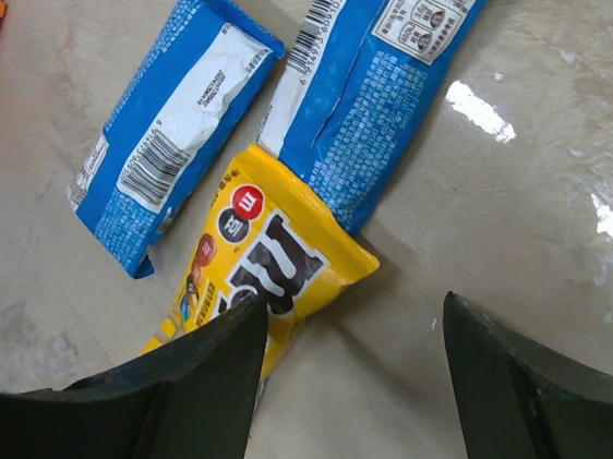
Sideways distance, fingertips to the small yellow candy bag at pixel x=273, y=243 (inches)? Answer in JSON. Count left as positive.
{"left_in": 1.1}

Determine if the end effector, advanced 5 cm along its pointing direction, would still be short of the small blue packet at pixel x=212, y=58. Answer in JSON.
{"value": true}

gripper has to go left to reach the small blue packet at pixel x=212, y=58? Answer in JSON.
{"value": true}

